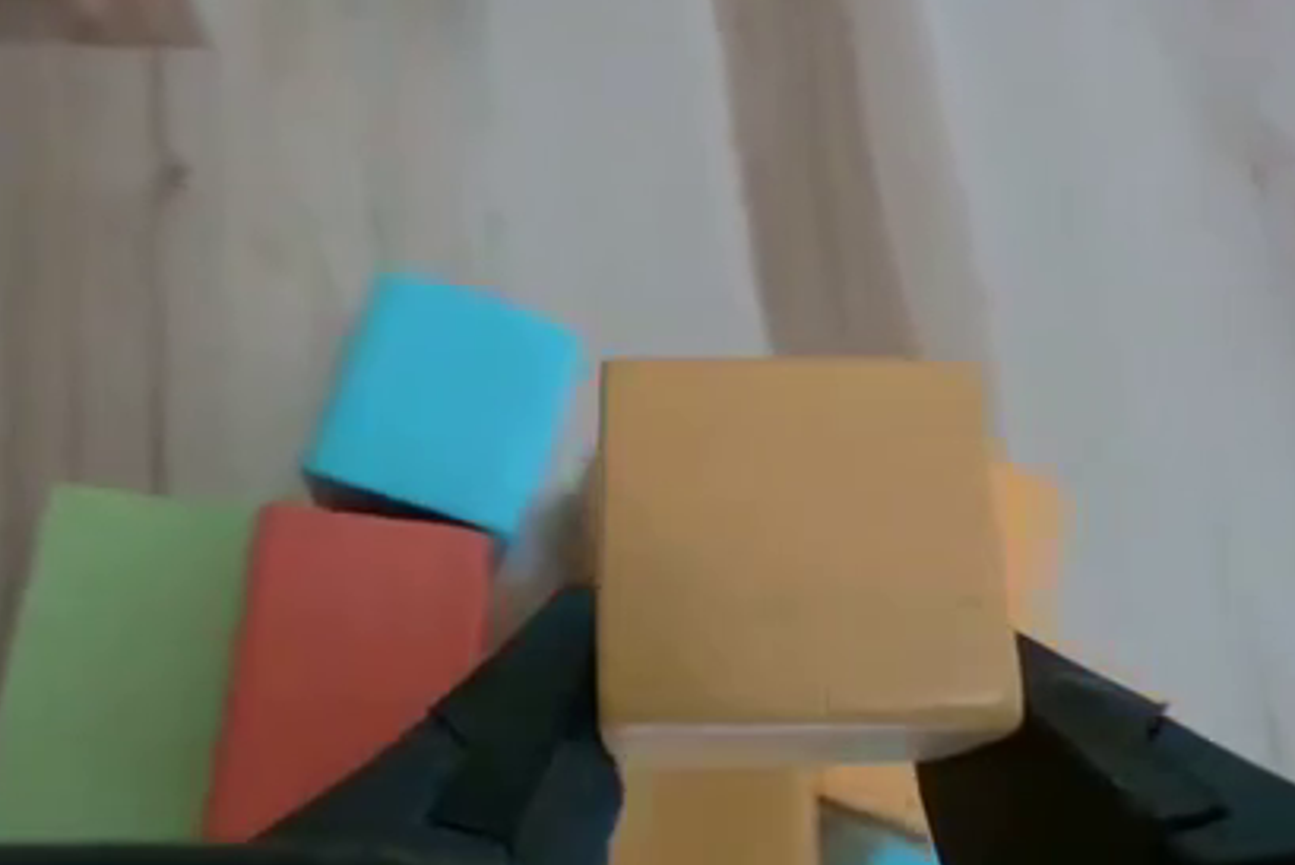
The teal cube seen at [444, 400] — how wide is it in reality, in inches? 1.2 in
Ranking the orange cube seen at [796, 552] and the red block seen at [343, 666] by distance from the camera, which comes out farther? The red block
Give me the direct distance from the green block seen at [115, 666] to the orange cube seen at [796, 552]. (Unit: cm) 10.3 cm
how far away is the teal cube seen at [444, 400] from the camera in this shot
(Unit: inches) 5.4 in
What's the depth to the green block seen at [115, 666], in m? 0.136 m
